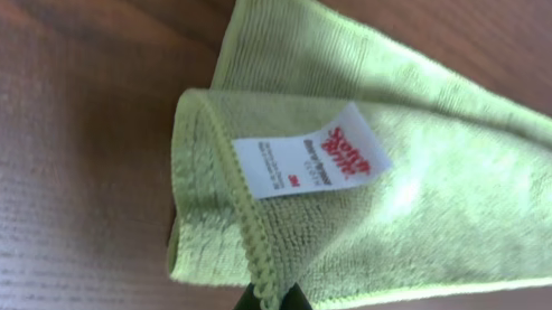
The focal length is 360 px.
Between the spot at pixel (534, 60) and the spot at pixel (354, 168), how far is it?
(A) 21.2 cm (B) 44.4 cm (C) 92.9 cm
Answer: A
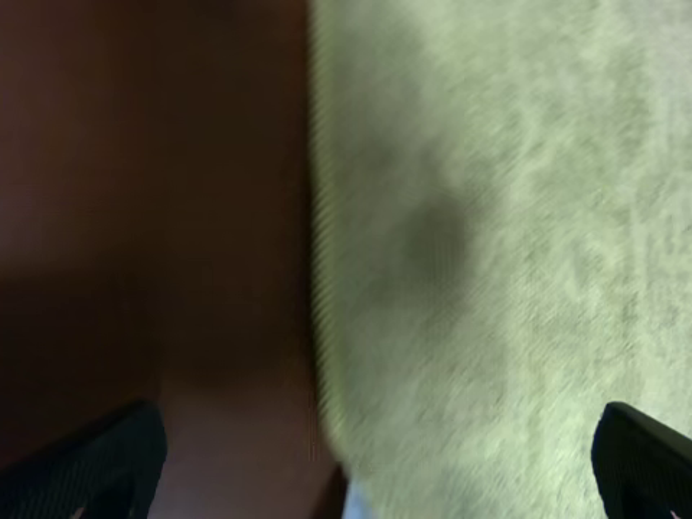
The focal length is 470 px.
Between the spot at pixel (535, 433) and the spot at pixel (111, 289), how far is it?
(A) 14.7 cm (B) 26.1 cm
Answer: A
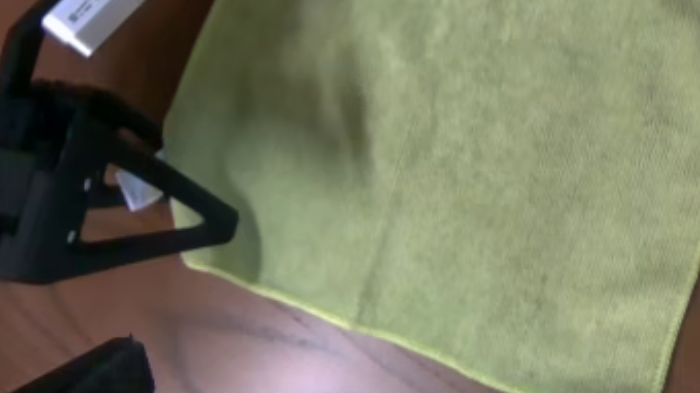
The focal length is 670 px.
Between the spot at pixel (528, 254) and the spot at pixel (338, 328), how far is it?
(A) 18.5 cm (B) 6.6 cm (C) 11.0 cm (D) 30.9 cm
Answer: C
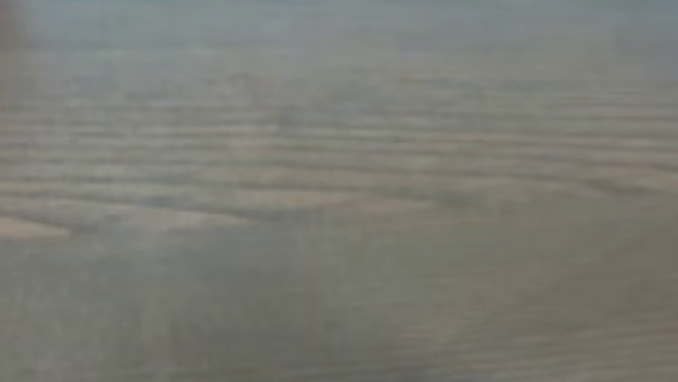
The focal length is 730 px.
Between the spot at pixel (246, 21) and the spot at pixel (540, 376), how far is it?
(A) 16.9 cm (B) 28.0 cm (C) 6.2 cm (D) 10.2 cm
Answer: B
